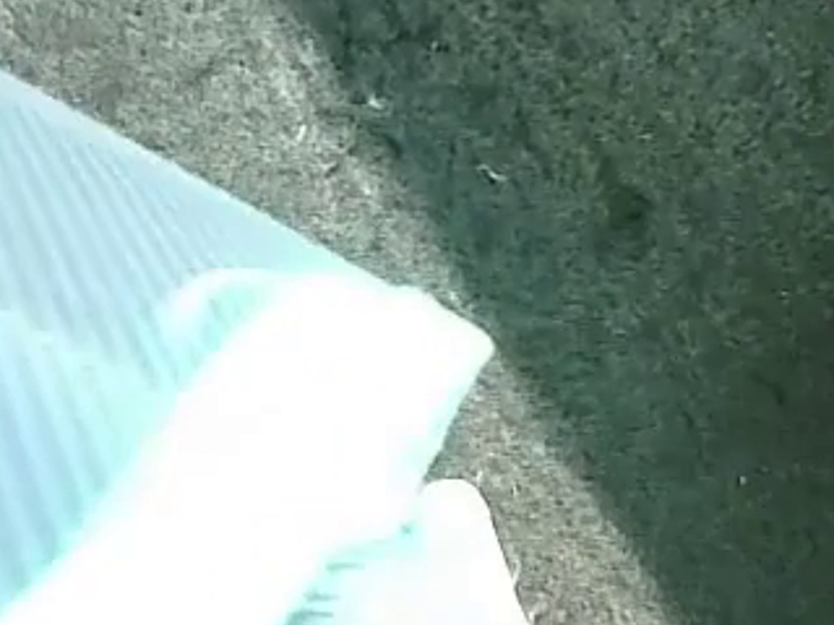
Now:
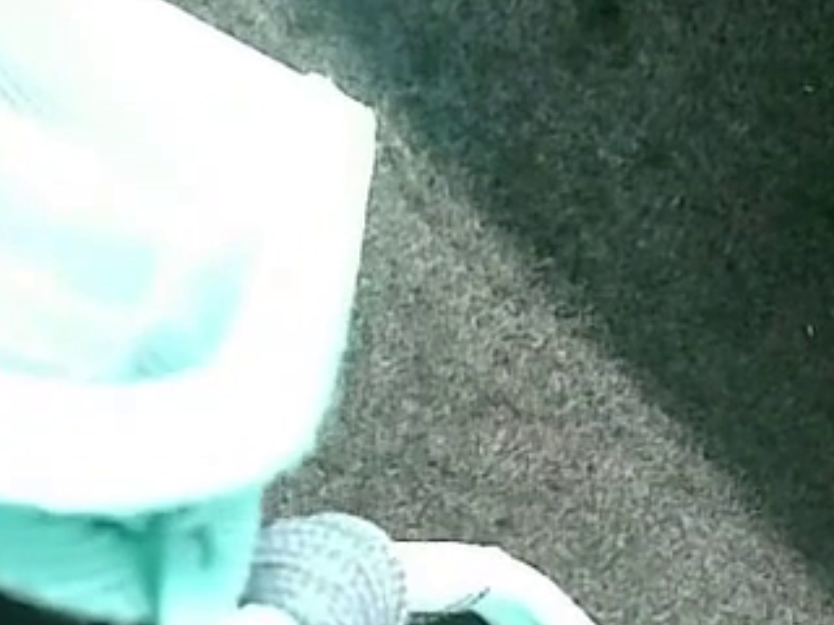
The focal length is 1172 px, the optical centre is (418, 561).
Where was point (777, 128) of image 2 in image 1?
[750, 321]
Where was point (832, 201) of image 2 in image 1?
[782, 383]
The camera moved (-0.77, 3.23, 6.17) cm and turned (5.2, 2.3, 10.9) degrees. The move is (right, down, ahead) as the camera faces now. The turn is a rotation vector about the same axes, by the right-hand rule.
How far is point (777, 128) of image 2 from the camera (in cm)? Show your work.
In image 1: (750, 321)
Lens distortion: small
With the camera's turn undone = (750, 321) rotated by (-5.2, -2.3, -10.9) degrees = (655, 379)
Parallax in y = 379 - 128 = 251 px
Pixels from centre = 379 - 561 = -182 px
Depth = (focal length × move down - pixels from centre × move ahead) / parallax = (1172 × 3.23 - (-182) × 6.17) / 251 = (3785.56 - (-1122.94)) / 251 = 4908.5 / 251 = 19.6 cm
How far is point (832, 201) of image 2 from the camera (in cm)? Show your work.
In image 1: (782, 383)
Lens distortion: small
With the camera's turn undone = (782, 383) rotated by (-5.2, -2.3, -10.9) degrees = (698, 432)
Parallax in y = 432 - 201 = 231 px
Pixels from centre = 432 - 561 = -129 px
Depth = (focal length × move down - pixels from centre × move ahead) / parallax = (1172 × 3.23 - (-129) × 6.17) / 231 = (3785.56 - (-795.93)) / 231 = 4581.49 / 231 = 19.8 cm
